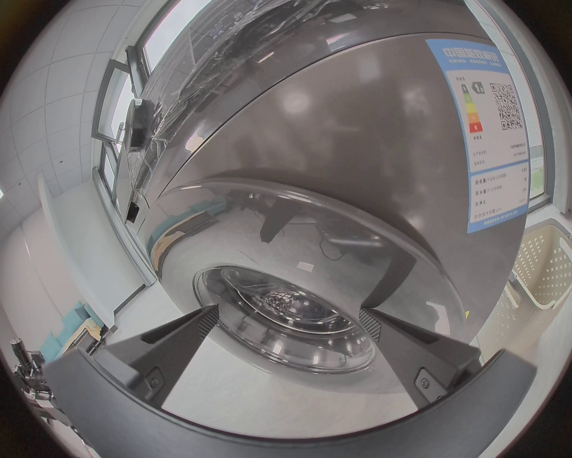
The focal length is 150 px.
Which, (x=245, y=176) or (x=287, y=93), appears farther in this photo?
(x=245, y=176)

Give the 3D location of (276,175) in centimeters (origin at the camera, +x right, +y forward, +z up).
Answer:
(-0.5, 7.9, 2.8)

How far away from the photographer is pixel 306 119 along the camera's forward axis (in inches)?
2.42

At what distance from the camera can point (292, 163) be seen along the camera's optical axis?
0.242 feet

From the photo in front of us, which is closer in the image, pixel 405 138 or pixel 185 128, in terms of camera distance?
pixel 405 138

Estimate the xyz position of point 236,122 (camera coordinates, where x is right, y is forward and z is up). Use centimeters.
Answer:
(-2.7, 7.1, 5.6)

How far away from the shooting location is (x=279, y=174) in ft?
0.26

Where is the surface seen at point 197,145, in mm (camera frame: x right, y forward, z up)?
(-56, 83, 53)

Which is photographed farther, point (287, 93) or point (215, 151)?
point (215, 151)

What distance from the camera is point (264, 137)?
2.80 inches

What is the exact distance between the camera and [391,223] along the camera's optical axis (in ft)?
0.23

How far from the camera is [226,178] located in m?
0.09

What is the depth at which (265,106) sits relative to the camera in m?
0.06

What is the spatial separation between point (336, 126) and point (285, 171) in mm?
32

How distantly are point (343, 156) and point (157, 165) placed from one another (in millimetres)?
138

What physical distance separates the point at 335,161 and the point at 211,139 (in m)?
0.07

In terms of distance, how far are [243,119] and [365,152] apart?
0.06 m

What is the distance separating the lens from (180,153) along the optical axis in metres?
0.09

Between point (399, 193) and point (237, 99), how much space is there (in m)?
0.09

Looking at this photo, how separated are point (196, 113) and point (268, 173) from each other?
6.1 cm

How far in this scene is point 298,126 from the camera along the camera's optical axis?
0.06 metres
